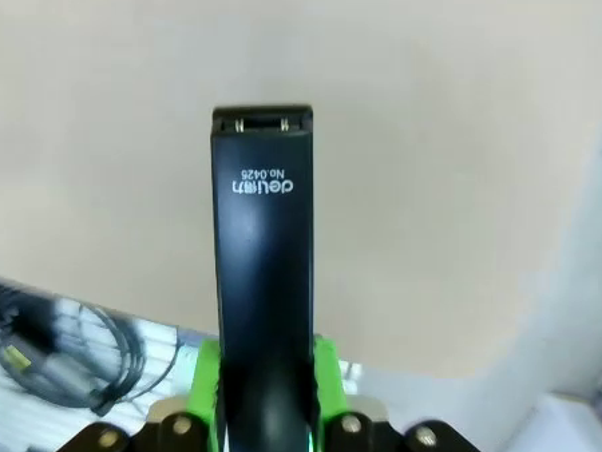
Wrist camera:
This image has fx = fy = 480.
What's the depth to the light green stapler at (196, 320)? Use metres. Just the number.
not visible

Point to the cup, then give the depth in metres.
no cup in this image

